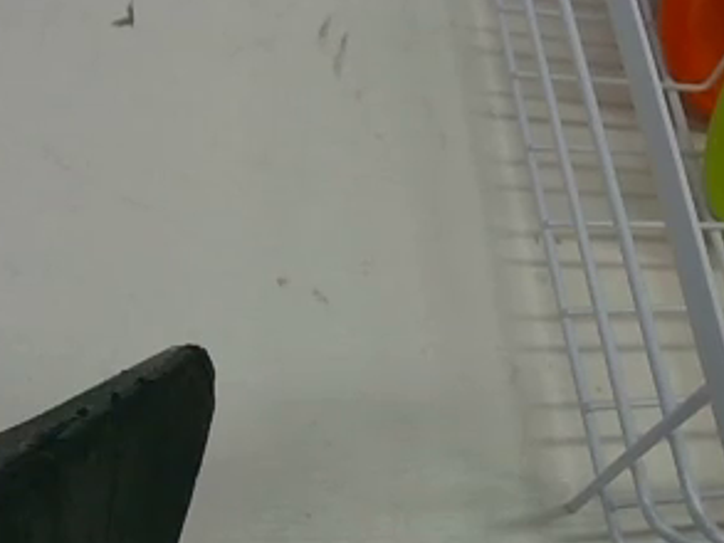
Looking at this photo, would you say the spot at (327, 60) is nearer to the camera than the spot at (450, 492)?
No.

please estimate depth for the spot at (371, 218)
31.2 cm.

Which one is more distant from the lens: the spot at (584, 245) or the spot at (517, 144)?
The spot at (517, 144).

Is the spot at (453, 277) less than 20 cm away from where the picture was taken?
No.

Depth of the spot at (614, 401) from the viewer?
29.6 cm.

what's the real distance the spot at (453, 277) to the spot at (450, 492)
6.9 cm.

